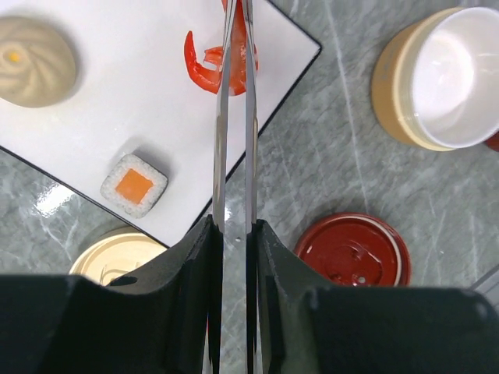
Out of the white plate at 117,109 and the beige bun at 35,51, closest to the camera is the beige bun.
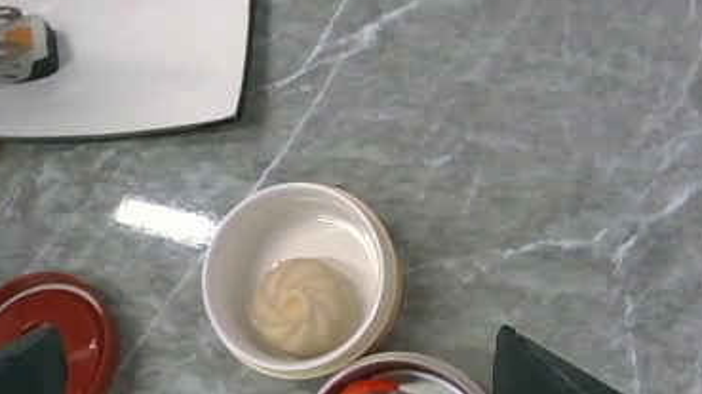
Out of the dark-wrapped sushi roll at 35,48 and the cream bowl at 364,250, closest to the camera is the cream bowl.
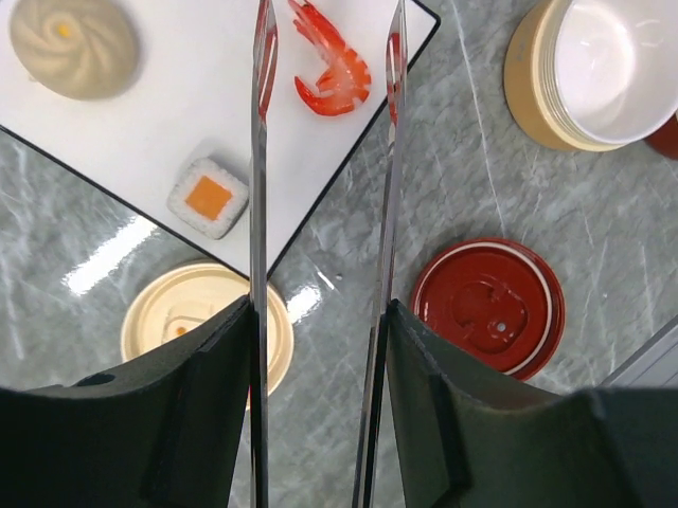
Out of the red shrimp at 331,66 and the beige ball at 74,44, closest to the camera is the beige ball.
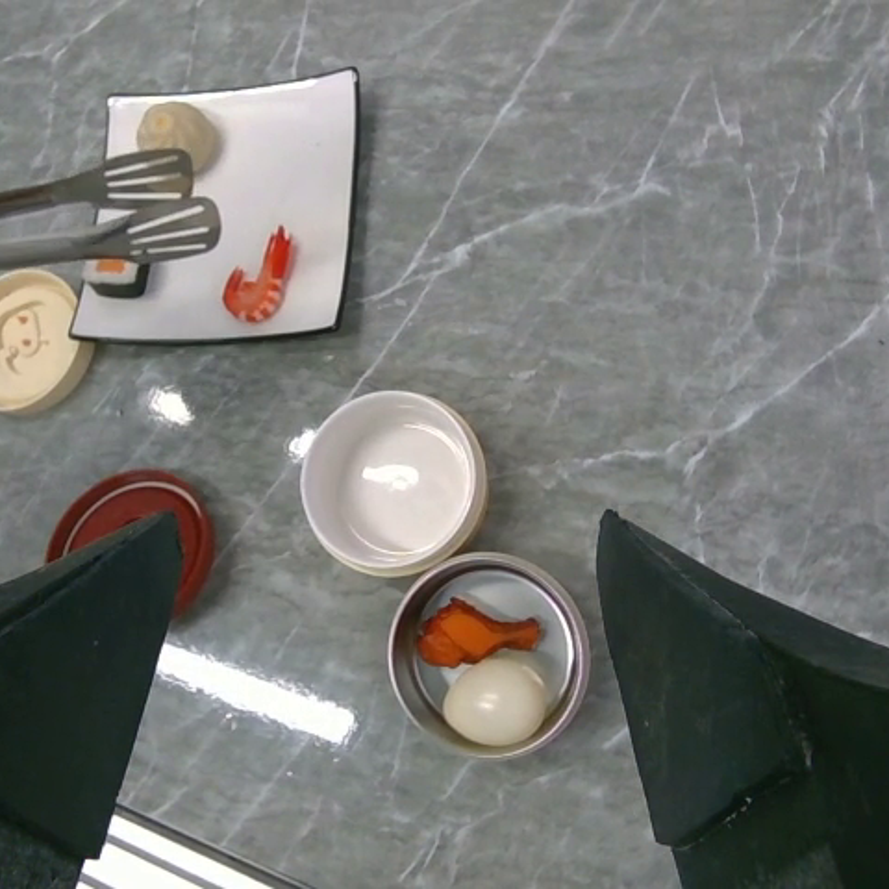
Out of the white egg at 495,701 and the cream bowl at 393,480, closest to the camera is the white egg.
